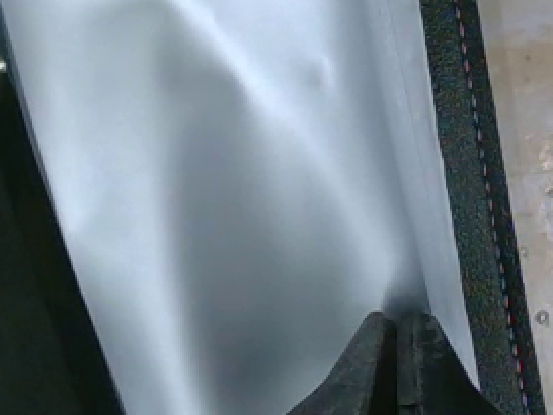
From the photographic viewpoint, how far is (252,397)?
151mm

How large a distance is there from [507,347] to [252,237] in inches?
1.92

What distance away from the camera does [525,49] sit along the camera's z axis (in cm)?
15.0

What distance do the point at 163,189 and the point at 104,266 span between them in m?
0.016

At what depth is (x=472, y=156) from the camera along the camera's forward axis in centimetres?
14.6

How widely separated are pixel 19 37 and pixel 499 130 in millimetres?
80

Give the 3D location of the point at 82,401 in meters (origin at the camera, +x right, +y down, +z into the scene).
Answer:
(-0.031, 0.032, 0.153)

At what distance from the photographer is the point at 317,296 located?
14.7 centimetres

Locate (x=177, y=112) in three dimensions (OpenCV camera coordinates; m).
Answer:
(-0.015, -0.015, 0.145)

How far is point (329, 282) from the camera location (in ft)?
0.481

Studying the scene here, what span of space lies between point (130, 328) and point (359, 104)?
53mm

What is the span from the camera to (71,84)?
147 millimetres

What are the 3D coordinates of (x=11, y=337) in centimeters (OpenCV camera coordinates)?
(-4.2, 2.1, 15.2)

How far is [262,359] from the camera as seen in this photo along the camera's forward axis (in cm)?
15.0

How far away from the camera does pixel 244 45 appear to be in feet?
0.461

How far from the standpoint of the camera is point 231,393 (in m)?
0.151
